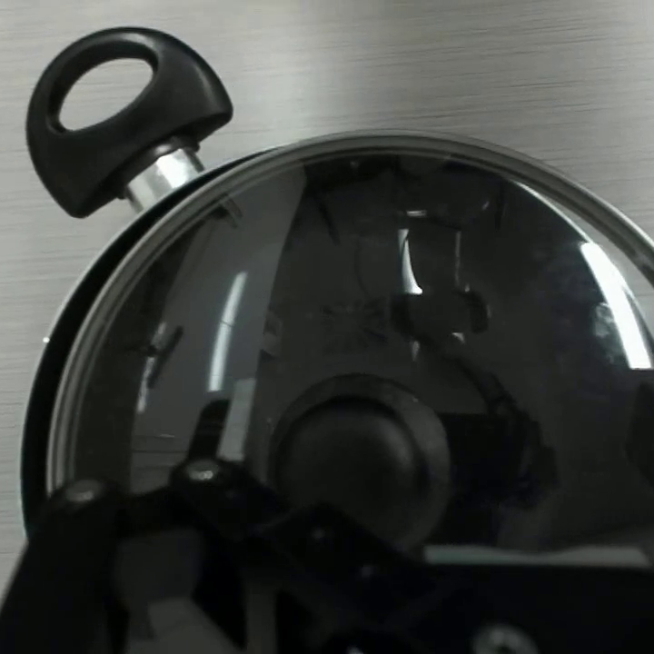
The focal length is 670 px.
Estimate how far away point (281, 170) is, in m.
0.259
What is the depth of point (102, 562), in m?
0.093
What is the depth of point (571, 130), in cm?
36.2
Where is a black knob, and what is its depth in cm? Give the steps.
Position in the image: (87, 160)
Edge pixels: (32, 159), (198, 55)
Size in the image = √((198 − 32)² + (159 − 55)²) = 196 px
Actual size ≈ 7.9 cm
Distance from the camera = focal length × actual size ÷ size in the image = 670 × 7.9 ÷ 196 = 27.0 cm
